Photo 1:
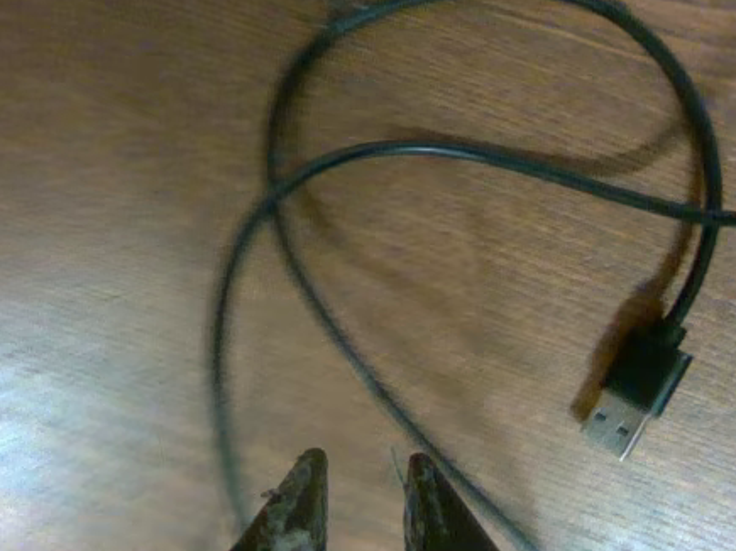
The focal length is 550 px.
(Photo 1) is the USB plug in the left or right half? right
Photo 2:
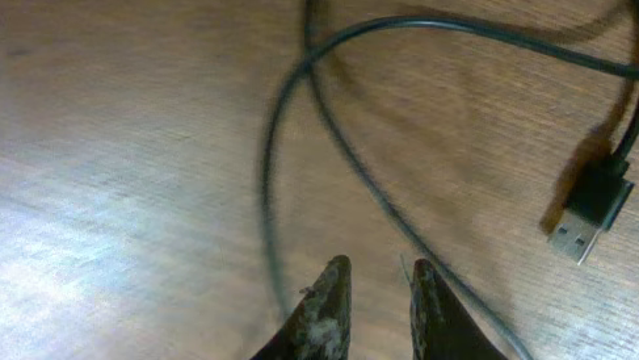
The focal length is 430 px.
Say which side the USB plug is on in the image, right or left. right
